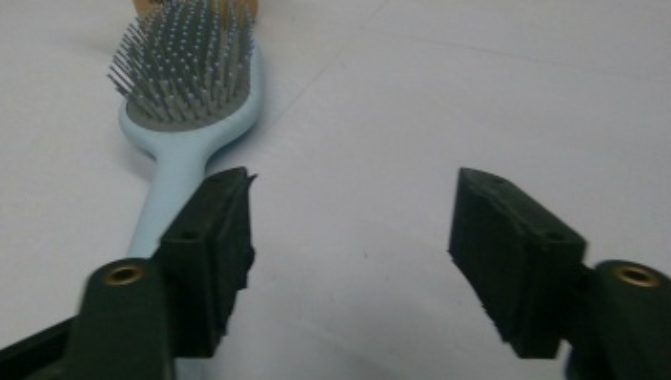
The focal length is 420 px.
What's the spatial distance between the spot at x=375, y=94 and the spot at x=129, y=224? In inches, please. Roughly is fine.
6 in
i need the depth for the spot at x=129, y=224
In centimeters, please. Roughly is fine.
17 cm
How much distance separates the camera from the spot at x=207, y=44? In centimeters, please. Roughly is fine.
21 cm
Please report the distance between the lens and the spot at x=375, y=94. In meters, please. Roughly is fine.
0.23 m
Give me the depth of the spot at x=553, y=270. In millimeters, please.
74 mm
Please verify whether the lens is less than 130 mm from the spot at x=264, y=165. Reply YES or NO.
NO
